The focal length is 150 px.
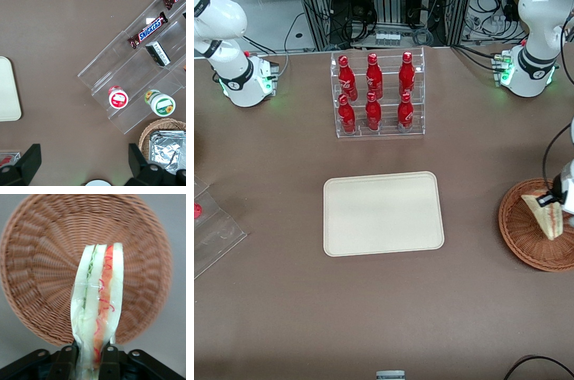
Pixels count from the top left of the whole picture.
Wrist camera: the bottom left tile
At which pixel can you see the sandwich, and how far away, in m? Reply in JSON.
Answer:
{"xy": [98, 310], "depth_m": 0.135}

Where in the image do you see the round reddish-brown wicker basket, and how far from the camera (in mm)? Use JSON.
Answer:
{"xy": [30, 275], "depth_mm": 309}

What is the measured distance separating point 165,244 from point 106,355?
7.60 inches

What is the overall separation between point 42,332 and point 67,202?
23.5 centimetres

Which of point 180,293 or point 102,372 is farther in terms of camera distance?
point 180,293

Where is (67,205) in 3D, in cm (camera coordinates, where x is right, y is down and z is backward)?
(-4.3, -13.7, -25.7)

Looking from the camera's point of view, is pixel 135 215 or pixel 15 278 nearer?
pixel 135 215

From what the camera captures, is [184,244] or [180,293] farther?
[180,293]

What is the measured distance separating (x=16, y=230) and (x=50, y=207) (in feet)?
0.219

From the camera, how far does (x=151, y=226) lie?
0.723 feet

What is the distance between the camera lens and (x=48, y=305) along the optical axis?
32.2 cm

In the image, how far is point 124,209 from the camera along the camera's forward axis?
0.776 ft

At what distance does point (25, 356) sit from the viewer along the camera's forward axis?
0.110m

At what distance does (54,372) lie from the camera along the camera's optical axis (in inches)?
3.39

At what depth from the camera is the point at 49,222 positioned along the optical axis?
27.8cm

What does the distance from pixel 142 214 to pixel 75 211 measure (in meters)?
0.119

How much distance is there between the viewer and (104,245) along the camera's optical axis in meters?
0.176

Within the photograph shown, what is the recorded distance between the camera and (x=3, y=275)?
27.5 cm

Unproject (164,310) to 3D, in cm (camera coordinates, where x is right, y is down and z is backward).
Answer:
(15.3, 5.0, -30.8)
